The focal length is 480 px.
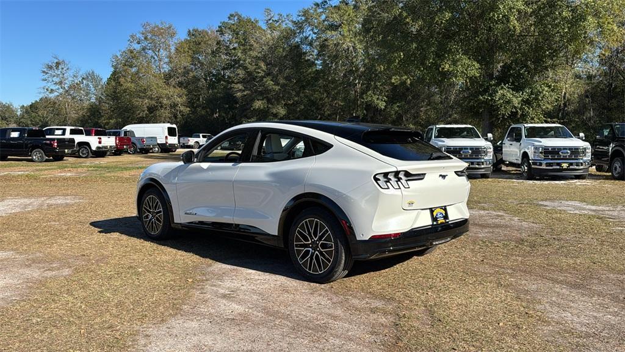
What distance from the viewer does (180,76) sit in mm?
65688

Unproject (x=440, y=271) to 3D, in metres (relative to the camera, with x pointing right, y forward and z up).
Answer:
(1.43, 5.39, -1.07)

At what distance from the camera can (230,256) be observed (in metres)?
6.03

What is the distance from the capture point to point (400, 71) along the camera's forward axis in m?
27.2

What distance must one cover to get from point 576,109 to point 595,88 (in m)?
2.15

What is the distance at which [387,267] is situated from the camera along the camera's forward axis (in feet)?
18.3

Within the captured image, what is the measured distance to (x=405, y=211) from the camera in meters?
4.67

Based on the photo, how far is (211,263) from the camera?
5.71 meters

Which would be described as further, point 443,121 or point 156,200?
point 443,121

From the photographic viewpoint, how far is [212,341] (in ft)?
11.7

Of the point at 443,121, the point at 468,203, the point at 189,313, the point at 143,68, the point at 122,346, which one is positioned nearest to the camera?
the point at 122,346

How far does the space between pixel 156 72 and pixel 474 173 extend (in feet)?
186

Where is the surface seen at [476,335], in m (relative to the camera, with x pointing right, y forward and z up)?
(1.25, 3.68, -1.21)

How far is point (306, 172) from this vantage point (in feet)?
16.3

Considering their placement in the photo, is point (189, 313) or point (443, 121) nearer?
point (189, 313)

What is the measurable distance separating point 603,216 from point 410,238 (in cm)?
621

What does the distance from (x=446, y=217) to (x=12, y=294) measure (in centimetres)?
433

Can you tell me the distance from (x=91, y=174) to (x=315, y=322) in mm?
17392

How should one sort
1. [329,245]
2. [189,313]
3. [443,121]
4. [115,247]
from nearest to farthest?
[189,313] → [329,245] → [115,247] → [443,121]

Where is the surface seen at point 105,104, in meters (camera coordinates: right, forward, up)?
(-32.51, 75.94, 11.19)

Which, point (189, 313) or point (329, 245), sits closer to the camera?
point (189, 313)

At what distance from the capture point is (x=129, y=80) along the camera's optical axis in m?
63.5

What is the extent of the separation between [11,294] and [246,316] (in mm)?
2349
